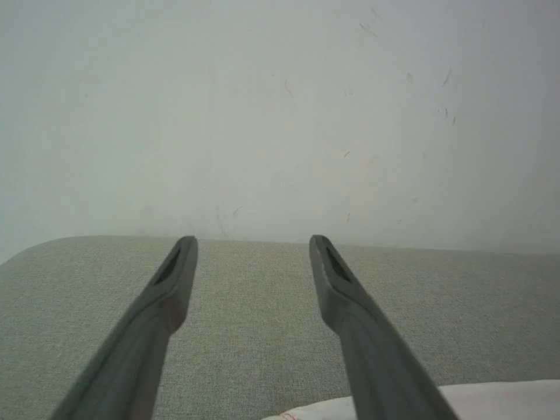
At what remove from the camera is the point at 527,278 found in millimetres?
406

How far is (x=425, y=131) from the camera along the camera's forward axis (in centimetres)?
52.3

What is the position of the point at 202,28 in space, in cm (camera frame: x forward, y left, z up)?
(43.8, 12.2, 28.7)

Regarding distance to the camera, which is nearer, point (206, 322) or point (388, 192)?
point (206, 322)

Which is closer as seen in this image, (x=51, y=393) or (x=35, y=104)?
(x=51, y=393)

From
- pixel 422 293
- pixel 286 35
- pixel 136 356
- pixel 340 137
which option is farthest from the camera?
pixel 340 137

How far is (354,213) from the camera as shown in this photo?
589 mm

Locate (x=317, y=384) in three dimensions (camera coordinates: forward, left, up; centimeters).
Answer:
(22.8, -2.8, -13.6)

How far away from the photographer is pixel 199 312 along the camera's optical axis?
293 mm

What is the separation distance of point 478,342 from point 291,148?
0.381m

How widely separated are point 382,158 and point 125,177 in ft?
1.595

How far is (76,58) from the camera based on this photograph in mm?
446

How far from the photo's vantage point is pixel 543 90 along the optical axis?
49.8cm

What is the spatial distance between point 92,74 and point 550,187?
2.895 feet

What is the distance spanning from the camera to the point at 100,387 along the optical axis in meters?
0.053

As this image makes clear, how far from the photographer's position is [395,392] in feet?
0.178

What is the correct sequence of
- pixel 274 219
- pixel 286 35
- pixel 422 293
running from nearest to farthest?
pixel 422 293 → pixel 286 35 → pixel 274 219

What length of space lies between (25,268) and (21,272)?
0.012 meters

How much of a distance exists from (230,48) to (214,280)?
361 millimetres

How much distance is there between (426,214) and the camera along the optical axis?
596mm

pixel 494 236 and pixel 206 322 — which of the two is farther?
pixel 494 236

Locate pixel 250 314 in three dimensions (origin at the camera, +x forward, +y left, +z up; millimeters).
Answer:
(293, 30, -105)

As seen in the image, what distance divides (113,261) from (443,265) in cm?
46.0
